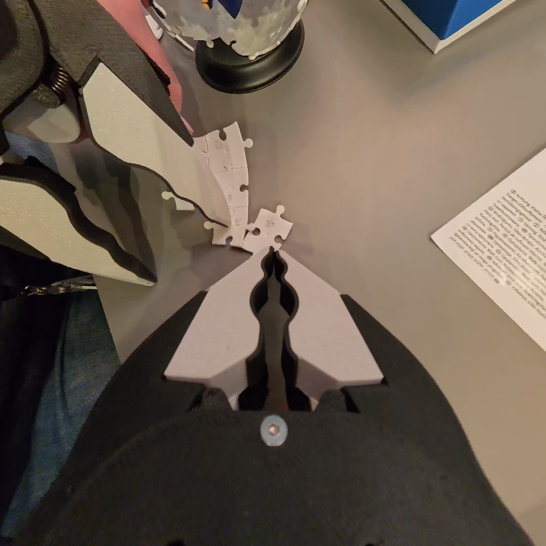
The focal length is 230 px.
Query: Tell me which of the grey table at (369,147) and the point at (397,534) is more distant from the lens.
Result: grey table at (369,147)
